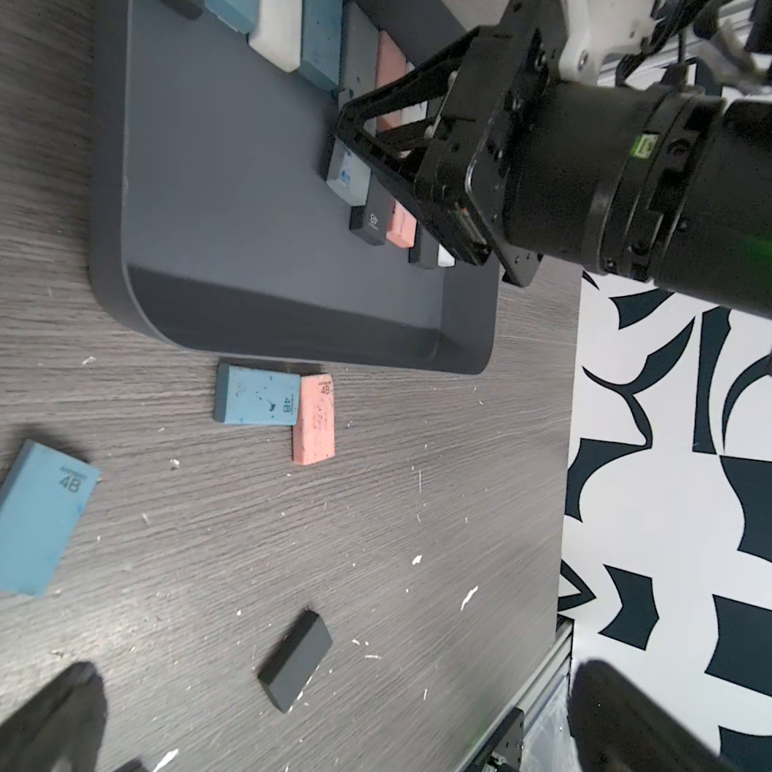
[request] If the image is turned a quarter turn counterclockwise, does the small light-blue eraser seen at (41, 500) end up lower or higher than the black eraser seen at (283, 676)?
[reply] Lower.
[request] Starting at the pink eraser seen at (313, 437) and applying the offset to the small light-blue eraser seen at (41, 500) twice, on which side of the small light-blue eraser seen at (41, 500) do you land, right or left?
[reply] Left.
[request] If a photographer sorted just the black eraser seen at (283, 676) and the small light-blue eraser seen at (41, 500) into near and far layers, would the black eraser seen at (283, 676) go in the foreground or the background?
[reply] The background.
